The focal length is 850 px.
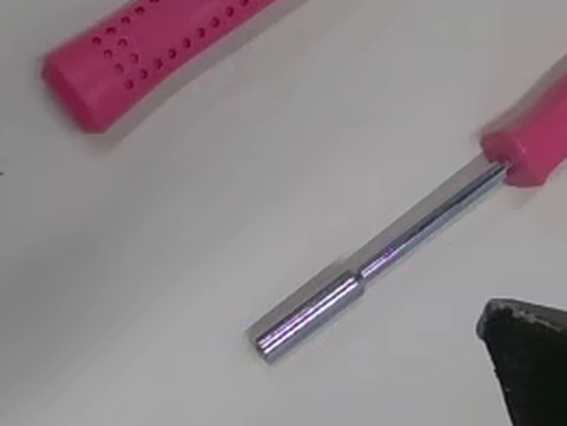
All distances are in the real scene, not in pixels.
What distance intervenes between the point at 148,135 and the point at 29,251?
0.146 ft

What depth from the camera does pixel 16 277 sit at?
21.4cm

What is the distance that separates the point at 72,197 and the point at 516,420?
0.475ft

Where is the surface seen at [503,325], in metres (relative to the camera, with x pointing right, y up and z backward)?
(0.025, -0.013, -0.104)

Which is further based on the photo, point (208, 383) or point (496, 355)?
point (208, 383)

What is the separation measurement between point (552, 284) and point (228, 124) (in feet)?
0.359

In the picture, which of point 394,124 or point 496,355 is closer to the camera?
point 496,355

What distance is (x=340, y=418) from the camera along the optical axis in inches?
9.59

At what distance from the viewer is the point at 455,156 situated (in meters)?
0.255

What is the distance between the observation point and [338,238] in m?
0.243

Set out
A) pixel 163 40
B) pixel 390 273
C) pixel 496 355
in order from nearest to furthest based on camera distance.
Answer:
1. pixel 496 355
2. pixel 163 40
3. pixel 390 273

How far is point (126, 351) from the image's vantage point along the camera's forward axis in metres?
0.224

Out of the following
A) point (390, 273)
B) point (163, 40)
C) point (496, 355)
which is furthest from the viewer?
point (390, 273)

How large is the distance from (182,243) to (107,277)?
0.023 m

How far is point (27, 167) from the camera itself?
0.705 ft

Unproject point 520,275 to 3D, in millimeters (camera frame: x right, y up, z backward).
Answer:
(68, -19, -262)

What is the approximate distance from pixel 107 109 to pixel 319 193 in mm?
66

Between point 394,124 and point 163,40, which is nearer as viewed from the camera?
point 163,40

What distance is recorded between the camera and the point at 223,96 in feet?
0.760

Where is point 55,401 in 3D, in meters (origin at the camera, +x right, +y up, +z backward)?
(-0.061, -0.050, -0.217)

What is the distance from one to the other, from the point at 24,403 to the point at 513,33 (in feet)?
0.572

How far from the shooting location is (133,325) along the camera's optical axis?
0.224 meters

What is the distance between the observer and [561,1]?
0.265 metres
